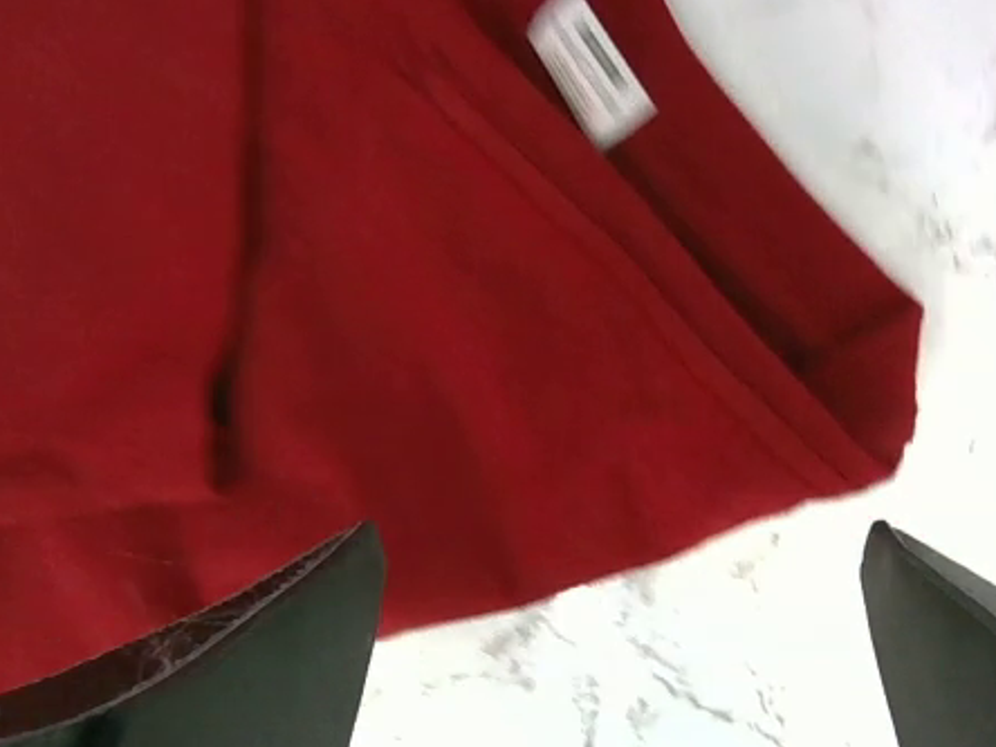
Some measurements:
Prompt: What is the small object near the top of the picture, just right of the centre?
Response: It is a white tag with dark markings on it.

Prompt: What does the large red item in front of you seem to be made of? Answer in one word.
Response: Fabric

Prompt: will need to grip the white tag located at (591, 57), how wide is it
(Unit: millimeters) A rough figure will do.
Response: 14mm

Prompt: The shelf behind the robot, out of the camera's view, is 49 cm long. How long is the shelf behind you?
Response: 49 cm long

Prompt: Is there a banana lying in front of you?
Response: No, there is no banana in view.

